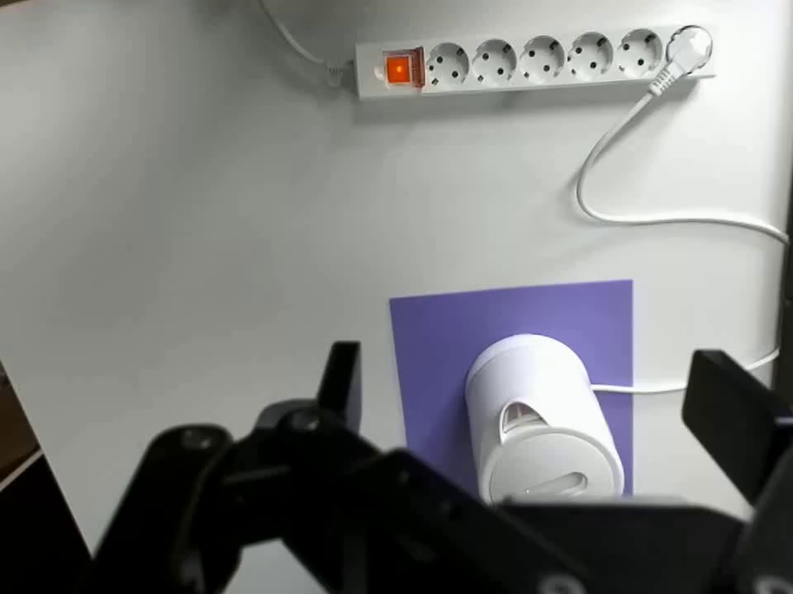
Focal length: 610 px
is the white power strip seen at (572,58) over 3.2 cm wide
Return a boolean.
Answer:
True
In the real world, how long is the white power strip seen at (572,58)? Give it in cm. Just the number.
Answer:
27.7
